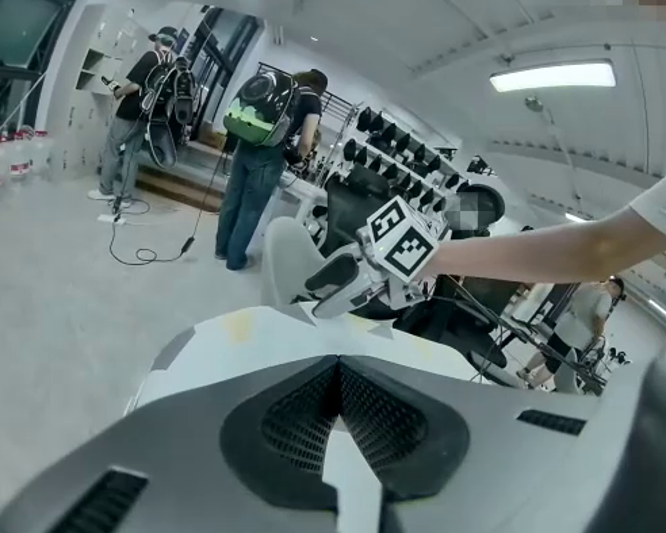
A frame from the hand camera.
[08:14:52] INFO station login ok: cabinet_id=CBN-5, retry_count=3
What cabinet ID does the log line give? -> The log line gives the cabinet ID as CBN-5.
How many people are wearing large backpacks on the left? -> Two people
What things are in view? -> There are people wearing backpacks, a gripper with black-and-white markers, chairs, shelves, cables, bottles and ceiling lights.
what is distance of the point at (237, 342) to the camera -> Looks like 0.24 m.
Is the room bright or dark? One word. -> Bright
